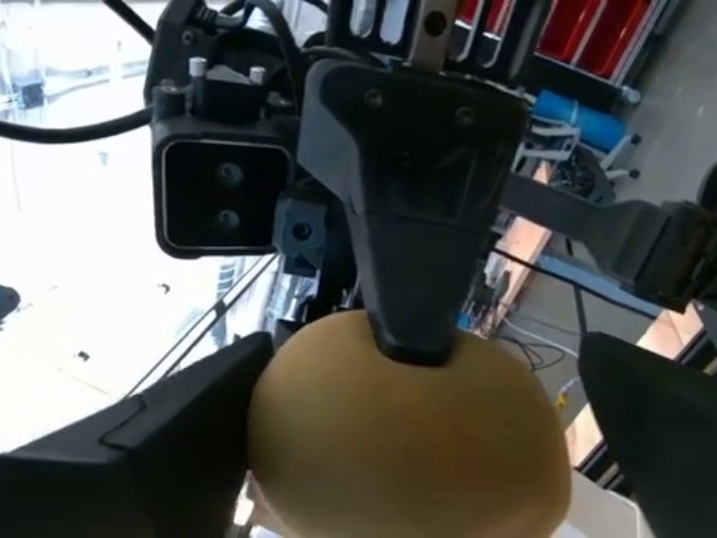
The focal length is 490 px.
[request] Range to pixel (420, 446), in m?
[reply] about 0.08 meters
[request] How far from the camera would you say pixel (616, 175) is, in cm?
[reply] about 290 centimeters
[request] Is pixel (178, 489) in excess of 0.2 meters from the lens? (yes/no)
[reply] no
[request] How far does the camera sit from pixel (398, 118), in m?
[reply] about 0.11 meters
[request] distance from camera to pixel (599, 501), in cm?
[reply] about 46 centimeters
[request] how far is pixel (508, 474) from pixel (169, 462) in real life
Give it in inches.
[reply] about 2 inches
